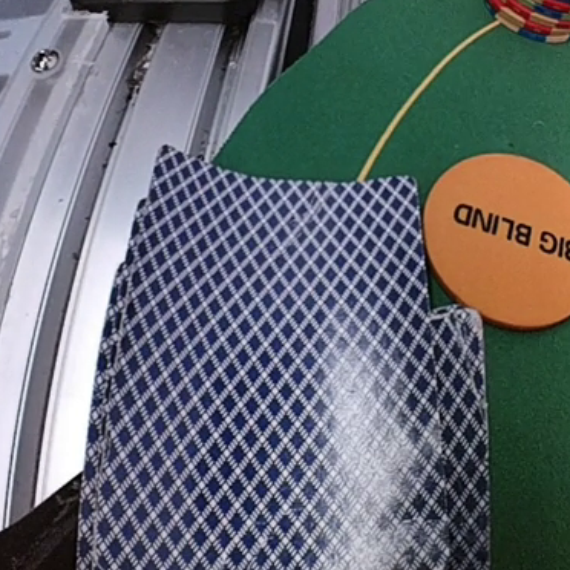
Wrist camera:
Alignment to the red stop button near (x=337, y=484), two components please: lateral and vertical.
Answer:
not in frame
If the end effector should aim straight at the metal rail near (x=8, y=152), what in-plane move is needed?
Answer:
10.6cm left / 4.7cm up
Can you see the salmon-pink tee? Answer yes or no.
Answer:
no
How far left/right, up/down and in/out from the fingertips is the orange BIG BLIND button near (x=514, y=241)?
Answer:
3.6cm right / 2.7cm up / 4.8cm forward
